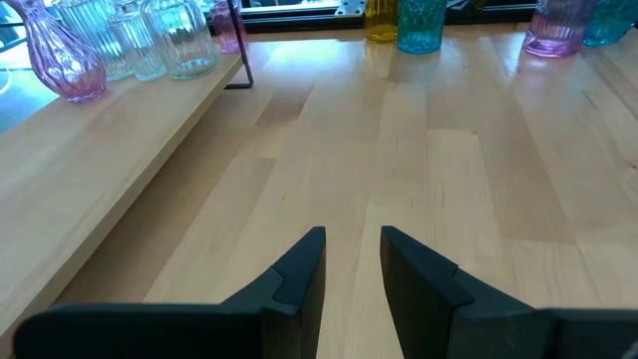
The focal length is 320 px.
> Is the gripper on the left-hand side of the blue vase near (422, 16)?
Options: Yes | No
Yes
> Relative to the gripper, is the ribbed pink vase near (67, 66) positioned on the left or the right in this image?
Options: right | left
left
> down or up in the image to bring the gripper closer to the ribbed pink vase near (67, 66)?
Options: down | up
up
